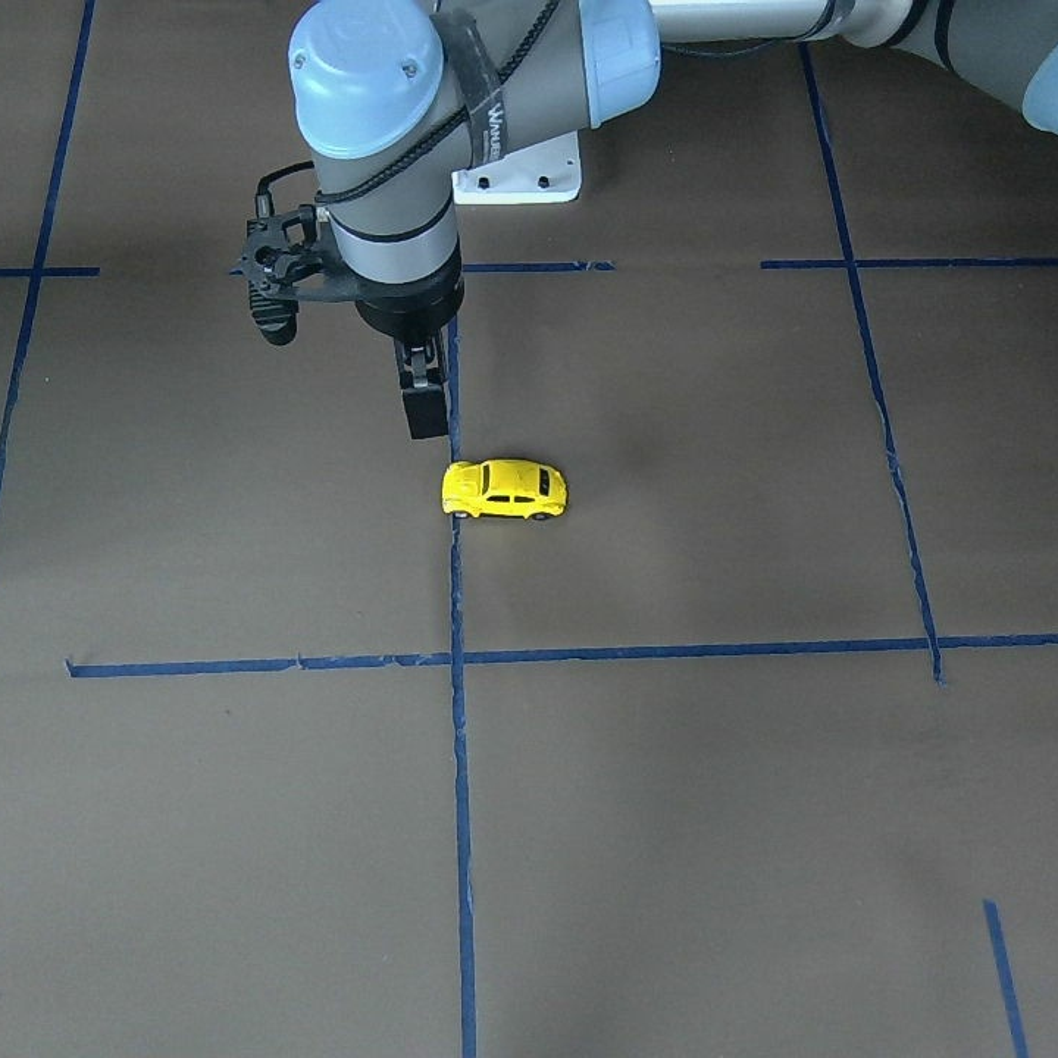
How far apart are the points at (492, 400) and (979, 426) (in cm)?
45.5
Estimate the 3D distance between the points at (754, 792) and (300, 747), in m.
0.359
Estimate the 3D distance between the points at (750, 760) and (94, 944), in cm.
51.1
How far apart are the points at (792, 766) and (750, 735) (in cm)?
4.1
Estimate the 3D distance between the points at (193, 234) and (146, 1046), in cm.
72.4
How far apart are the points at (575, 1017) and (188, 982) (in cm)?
27.9
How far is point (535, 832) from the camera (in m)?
0.780
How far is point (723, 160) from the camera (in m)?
1.067
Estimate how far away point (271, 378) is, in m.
0.933
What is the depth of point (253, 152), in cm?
104.3
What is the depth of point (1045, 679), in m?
0.847
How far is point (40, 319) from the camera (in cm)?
95.4
